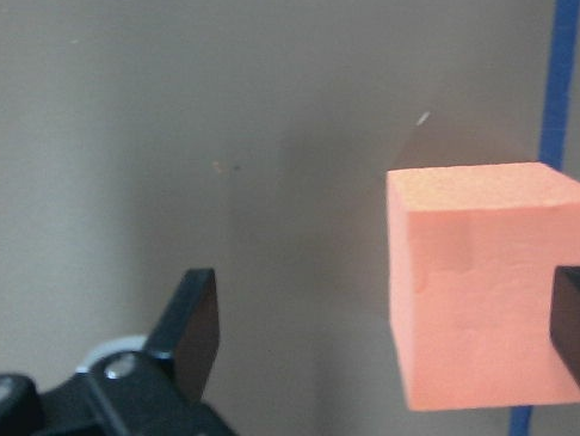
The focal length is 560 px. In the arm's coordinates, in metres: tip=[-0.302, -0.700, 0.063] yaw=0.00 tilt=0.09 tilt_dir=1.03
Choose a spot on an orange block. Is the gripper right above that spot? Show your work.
Orange block: pixel (480, 233)
Spot straight below the gripper: (368, 226)
Error right in the picture ≈ 0.029 m
Error up in the picture ≈ 0.012 m
Picture right, in the arm's axes = (cos(yaw), sin(yaw)) = (cos(0.00), sin(0.00)) = (1.000, 0.000)
Picture up, in the arm's axes = (-sin(yaw), cos(yaw)) = (0.000, 1.000)
Move = error right * picture right + error up * picture up = 0.029 * (1.000, 0.000) + 0.012 * (0.000, 1.000) = (0.029, 0.012) m
New position = tip + move = (-0.302, -0.700) + (0.029, 0.012) = (-0.273, -0.688) m
Distance to move = sqrt(0.029^2 + 0.012^2) = 0.031 m
Lined up (within 0.02 m)? 0.031 >= 0.02, so no
